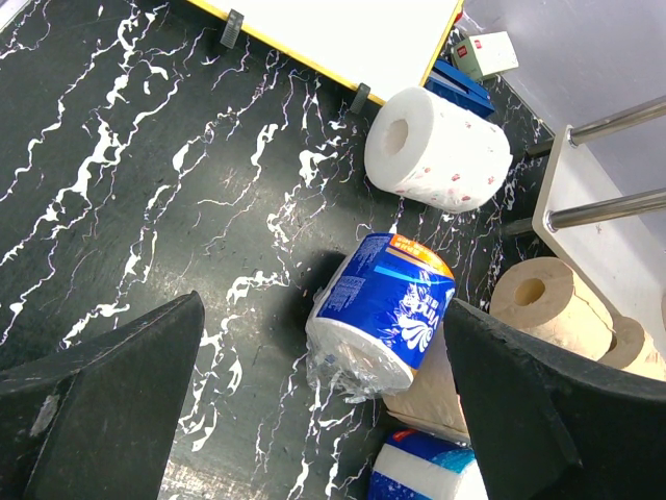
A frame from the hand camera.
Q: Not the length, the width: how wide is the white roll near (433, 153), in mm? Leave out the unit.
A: 101
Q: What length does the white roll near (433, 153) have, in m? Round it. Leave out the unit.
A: 0.15
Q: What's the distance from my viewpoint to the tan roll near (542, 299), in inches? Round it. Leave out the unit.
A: 19
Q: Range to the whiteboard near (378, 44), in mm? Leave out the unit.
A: 424
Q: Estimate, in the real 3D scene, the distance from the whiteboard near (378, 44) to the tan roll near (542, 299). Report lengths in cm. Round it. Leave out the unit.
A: 35
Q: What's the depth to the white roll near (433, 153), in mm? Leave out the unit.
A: 384
